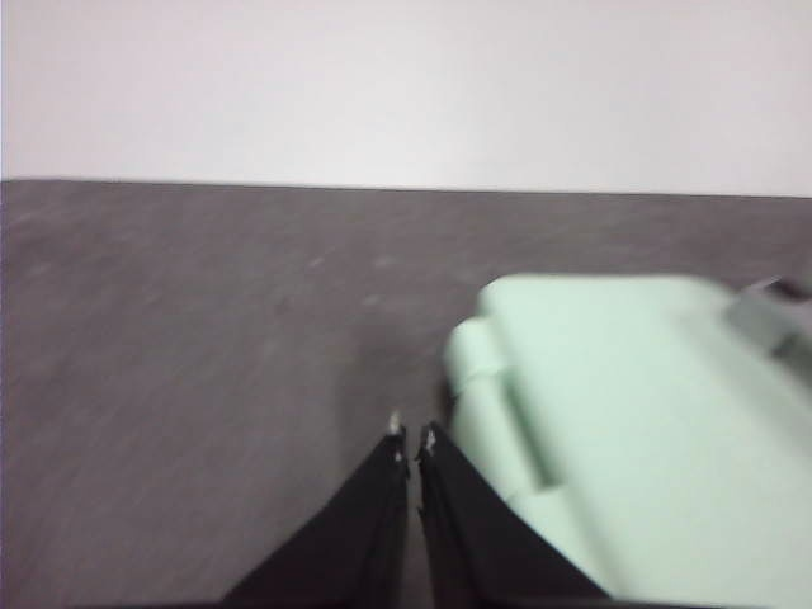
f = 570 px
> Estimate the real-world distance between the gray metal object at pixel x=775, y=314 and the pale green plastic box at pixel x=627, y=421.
10.1 centimeters or so.
